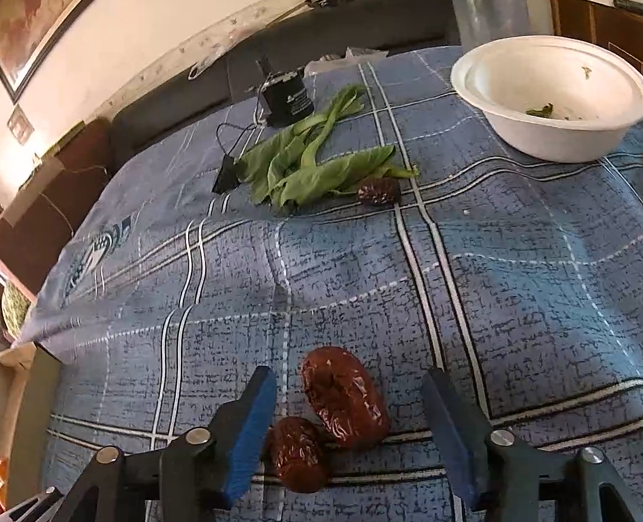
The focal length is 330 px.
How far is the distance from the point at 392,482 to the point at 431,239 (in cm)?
10.3

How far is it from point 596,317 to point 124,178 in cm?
66.6

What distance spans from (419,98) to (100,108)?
1.977 m

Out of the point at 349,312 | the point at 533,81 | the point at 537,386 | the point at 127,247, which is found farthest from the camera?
the point at 127,247

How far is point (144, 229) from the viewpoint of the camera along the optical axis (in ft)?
1.039

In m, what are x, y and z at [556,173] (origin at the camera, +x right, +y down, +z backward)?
(0.148, -0.060, -0.162)

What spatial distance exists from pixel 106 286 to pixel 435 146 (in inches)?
12.82

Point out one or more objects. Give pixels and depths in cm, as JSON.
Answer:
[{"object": "larger date", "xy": [344, 397], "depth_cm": 10.9}, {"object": "white bowl", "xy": [553, 97], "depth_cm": 19.0}, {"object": "blue plaid tablecloth", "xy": [537, 268], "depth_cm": 12.2}, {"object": "smaller date", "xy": [297, 461], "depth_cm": 10.4}]

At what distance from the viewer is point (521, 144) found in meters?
0.174

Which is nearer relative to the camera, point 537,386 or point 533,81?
point 537,386

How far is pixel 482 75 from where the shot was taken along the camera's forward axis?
0.196m

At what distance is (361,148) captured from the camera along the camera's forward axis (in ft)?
0.850

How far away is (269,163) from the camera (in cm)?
28.2

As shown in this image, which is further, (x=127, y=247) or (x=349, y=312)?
(x=127, y=247)

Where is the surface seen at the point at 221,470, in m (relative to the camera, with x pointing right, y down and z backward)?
(-0.026, 0.051, -0.066)

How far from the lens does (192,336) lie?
180mm

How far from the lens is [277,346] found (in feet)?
0.516

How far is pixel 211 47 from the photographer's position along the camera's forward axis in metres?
1.196
